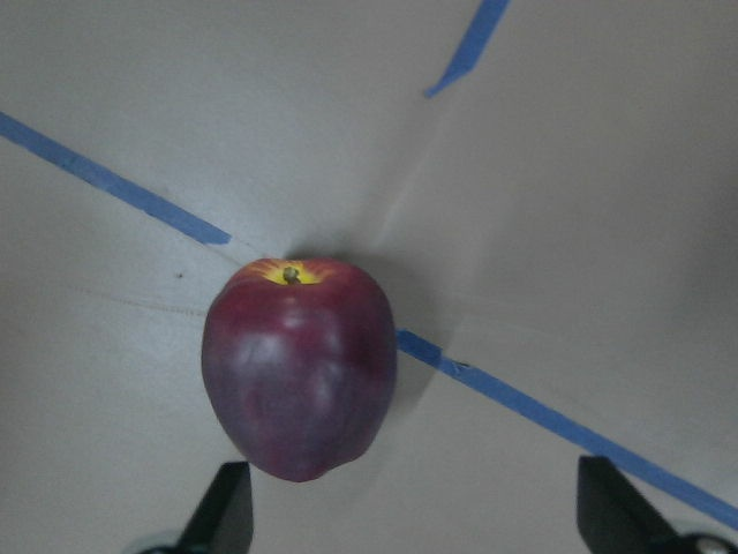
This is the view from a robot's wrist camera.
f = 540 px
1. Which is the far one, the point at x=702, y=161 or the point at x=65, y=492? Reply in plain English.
The farther one is the point at x=65, y=492.
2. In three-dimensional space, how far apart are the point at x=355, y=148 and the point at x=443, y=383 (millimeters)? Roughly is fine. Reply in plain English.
Looks like 114 millimetres.
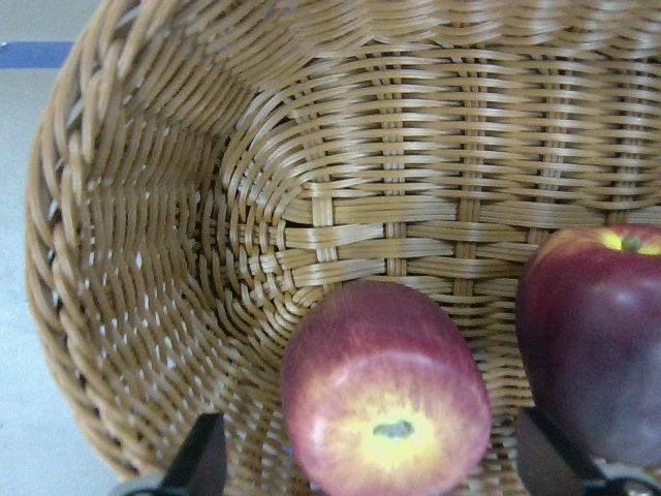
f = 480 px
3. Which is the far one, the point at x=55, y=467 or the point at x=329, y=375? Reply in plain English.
The farther one is the point at x=55, y=467.
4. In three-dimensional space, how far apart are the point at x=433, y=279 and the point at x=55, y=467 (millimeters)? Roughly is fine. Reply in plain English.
Looks like 208 millimetres.
